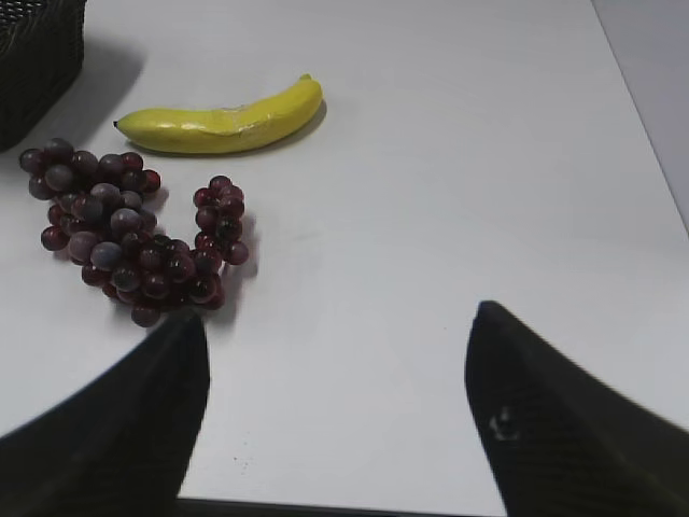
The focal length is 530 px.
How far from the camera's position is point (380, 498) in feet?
0.886

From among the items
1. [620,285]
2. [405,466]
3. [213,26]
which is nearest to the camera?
[405,466]

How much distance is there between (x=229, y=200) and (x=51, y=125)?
0.213 metres

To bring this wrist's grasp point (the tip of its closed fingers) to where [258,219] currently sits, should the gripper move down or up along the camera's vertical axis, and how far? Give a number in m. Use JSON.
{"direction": "up", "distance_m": 0.040}

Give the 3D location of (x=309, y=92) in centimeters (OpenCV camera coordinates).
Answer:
(-3.1, -12.1, 43.6)

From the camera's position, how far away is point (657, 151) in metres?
0.439

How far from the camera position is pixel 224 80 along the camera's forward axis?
1.587 ft

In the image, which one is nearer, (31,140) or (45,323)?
(45,323)

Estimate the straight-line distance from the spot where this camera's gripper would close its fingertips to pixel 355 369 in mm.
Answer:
196

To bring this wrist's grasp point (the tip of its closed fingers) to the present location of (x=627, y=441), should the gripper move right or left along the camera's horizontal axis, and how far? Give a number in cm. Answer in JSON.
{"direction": "right", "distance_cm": 3.8}

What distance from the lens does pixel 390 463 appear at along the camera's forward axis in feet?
0.917

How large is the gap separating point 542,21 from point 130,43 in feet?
1.364

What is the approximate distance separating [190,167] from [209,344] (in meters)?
0.156

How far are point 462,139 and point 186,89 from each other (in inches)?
9.71

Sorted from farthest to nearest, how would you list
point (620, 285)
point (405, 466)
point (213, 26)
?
point (213, 26)
point (620, 285)
point (405, 466)

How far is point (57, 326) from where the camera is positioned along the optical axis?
324 mm

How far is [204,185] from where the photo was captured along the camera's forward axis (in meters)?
0.399

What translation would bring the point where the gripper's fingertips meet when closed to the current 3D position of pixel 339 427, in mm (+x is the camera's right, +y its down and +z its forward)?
(-3, 78, 170)

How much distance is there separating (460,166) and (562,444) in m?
0.358

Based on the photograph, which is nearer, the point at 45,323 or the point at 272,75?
the point at 45,323

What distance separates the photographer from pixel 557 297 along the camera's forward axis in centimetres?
34.3

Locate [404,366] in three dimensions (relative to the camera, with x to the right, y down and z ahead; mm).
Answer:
(34, 75, 312)

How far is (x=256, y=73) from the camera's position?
49.2cm

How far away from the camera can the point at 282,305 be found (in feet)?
1.104

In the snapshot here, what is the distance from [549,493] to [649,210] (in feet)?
1.214

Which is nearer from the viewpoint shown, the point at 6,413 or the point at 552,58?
the point at 6,413

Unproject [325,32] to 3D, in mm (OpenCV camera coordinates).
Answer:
(-21, -208, 536)
